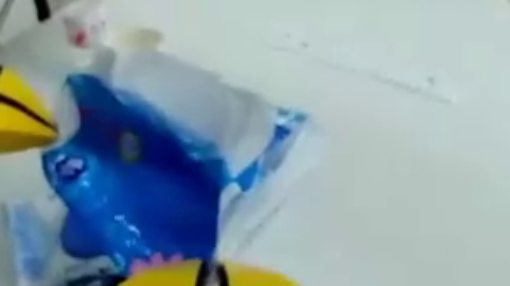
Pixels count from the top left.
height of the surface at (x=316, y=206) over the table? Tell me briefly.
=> Its height is 0.0 centimetres.
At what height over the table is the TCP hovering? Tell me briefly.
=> The drop is 15.5 centimetres.
